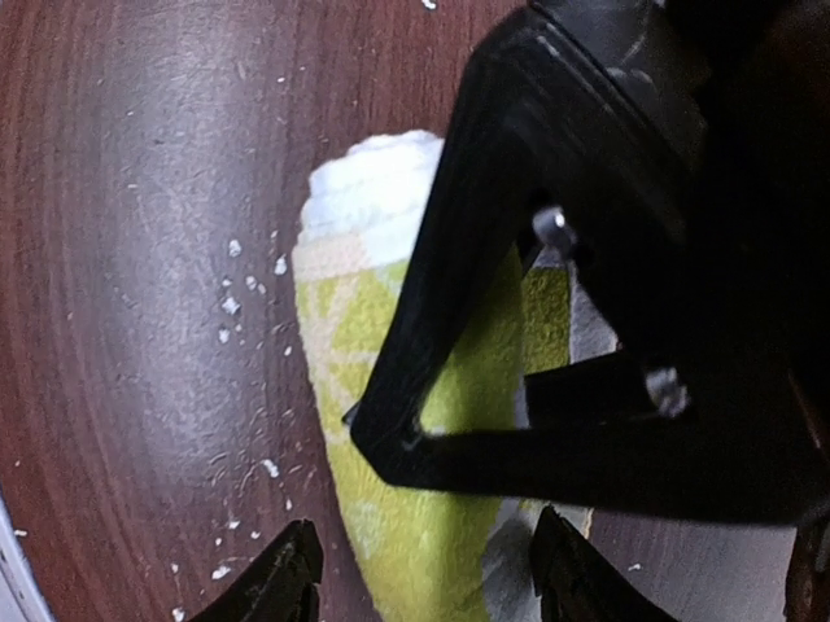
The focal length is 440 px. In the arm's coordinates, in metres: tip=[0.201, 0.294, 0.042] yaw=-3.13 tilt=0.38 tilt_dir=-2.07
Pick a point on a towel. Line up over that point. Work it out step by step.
Towel: at (442, 556)
Going straight down, the gripper lands at: (428, 543)
Offset right in the image: about 0.001 m
Offset up in the image: about 0.005 m, after correcting for the viewing angle (in raw pixels, the point is below the landing spot)
Image right, in the arm's axes = (cos(yaw), sin(yaw)) = (cos(-3.13), sin(-3.13)) = (-1.000, -0.012)
Image up, in the arm's axes = (-sin(yaw), cos(yaw)) = (0.012, -1.000)
Move = offset right * image right + offset up * image up = 0.001 * (-1.000, -0.012) + 0.005 * (0.012, -1.000) = (-0.001, -0.005) m
Goal = tip + move = (0.201, 0.294) + (-0.001, -0.005) = (0.200, 0.289) m
Distance to move = sqrt((-0.001)^2 + (-0.005)^2) = 0.005 m
Lined up before moving (within 0.02 m)? 0.005 < 0.02, so yes
